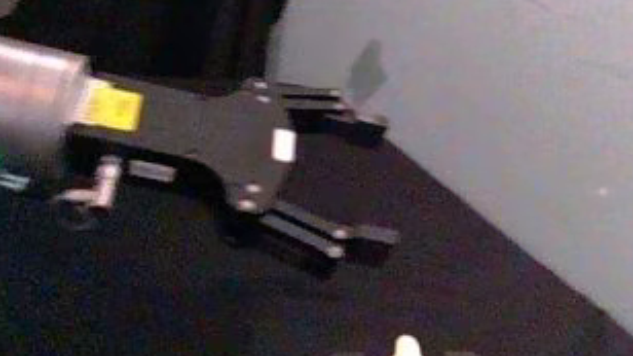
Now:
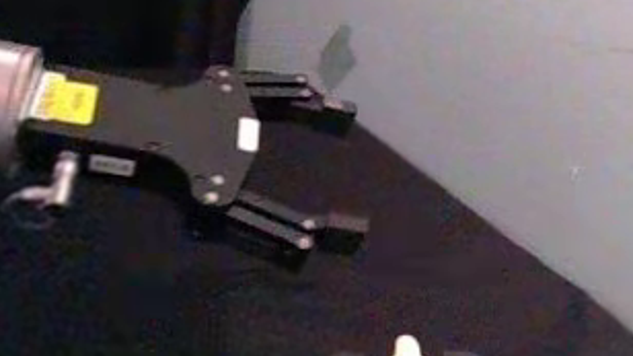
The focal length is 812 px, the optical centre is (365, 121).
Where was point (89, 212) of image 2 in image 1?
[130, 216]
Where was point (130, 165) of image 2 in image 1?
[170, 171]
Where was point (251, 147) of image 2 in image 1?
[286, 157]
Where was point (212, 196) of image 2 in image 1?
[247, 204]
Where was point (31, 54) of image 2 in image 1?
[80, 62]
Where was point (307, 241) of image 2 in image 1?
[337, 251]
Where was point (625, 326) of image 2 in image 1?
out of view
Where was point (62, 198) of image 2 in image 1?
[104, 201]
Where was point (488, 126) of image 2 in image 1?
[515, 145]
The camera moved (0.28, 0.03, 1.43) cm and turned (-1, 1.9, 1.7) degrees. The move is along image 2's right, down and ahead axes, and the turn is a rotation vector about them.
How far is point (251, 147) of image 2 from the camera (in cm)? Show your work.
In image 1: (286, 157)
Lens distortion: small
Corrected for the turn = (286, 157) rotated by (1, -1.9, -1.7) degrees = (260, 146)
Shift in x = 260 − 251 = 9 px, too small to triangulate
Depth by eye ≈ 35.7 cm
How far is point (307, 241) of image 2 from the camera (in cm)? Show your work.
In image 1: (337, 251)
Lens distortion: small
Corrected for the turn = (337, 251) rotated by (1, -1.9, -1.7) degrees = (314, 238)
Shift in x = 314 − 307 = 7 px, too small to triangulate
Depth by eye ≈ 33.1 cm
